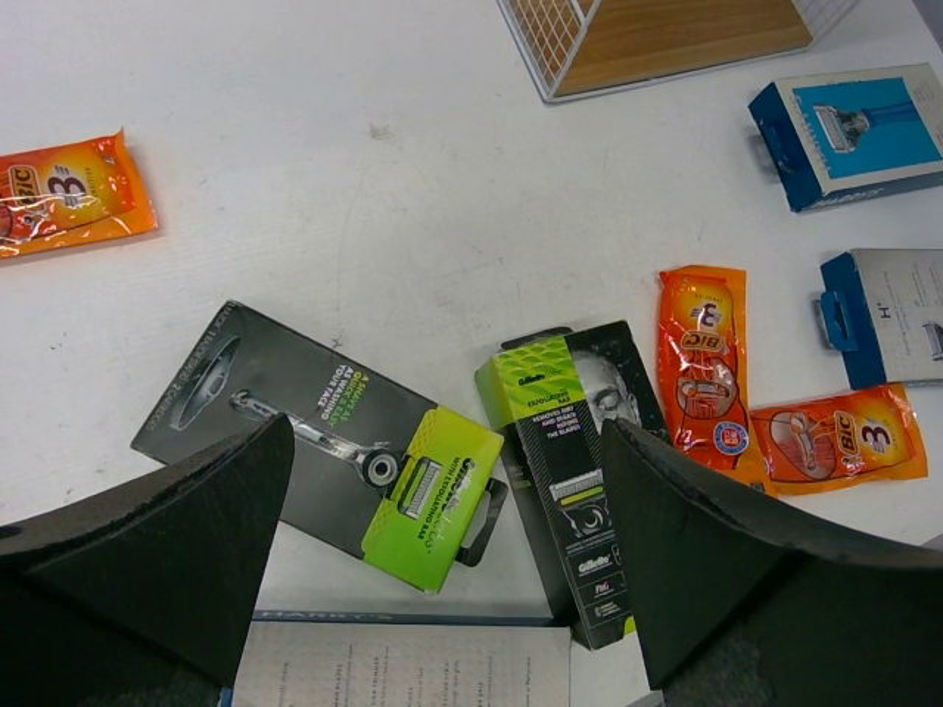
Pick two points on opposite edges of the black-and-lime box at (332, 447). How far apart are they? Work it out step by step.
True size ≈ 20.0 cm
Endpoints: (178, 371), (493, 526)
Apparent size = √((493 - 178)² + (526 - 371)²) = 351 px
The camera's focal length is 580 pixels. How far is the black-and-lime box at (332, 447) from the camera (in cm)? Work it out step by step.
Distance from the camera = focal length × true size / apparent size = 580 × 20.0 / 351 = 33.0 cm
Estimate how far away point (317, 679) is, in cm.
30.8
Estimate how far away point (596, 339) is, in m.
0.374
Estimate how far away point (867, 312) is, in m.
0.454
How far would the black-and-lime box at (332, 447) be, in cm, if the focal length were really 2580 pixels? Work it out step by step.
Distance from the camera = focal length × true size / apparent size = 2580 × 20.0 / 351 = 147.0 cm
